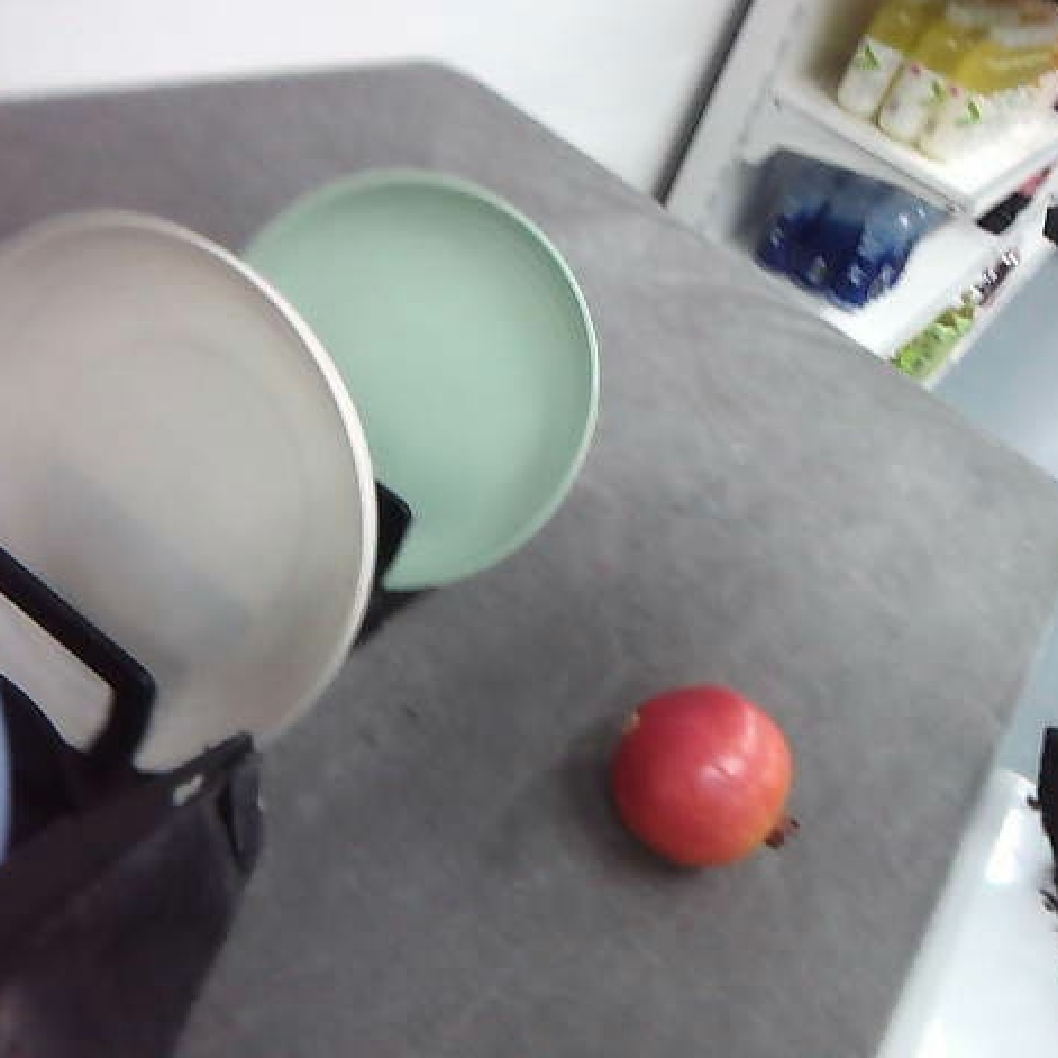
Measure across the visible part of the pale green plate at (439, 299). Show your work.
True size ≈ 19.7 cm
Opposite edges: (370, 174), (526, 540)
Size in pixels = √((526 − 370)² + (540 − 174)²) = 398 px
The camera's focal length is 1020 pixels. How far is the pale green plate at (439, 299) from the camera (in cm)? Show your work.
Distance = focal length × true size / size in pixels = 1020 × 19.7 / 398 = 50.5 cm
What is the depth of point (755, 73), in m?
1.512
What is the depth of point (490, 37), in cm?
112.7
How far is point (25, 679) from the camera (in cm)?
40.4
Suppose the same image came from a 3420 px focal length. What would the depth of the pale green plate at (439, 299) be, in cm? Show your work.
Distance = focal length × true size / size in pixels = 3420 × 19.7 / 398 = 169.3 cm
